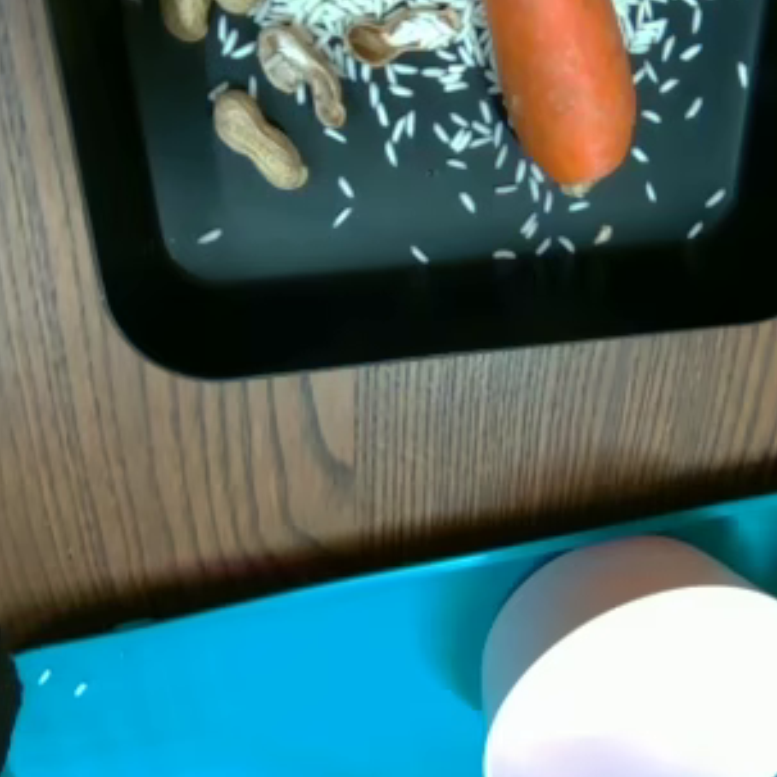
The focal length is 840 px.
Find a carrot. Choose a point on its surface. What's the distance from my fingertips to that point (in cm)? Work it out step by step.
Where the fingertips would meet: pixel (405, 669), depth ≈ 9.5 cm
Carrot: pixel (555, 26), depth ≈ 18.6 cm
Forward = object depth - fingertip depth = 18.6 - 9.5 = 9.1 cm
Right of the fingertips ≈ 3.3 cm
Down from the fingertips ≈ -11.2 cm
Distance = √(forward² + right² + down²) = √(9.1² + 3.3² + (-11.2)²) = 14.8 cm
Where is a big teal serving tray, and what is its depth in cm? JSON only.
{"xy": [270, 714], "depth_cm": 30.1}
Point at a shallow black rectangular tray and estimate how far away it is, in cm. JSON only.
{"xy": [303, 296], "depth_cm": 22.9}
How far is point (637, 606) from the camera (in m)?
0.25
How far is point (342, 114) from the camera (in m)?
0.21
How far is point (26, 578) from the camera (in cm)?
25.9
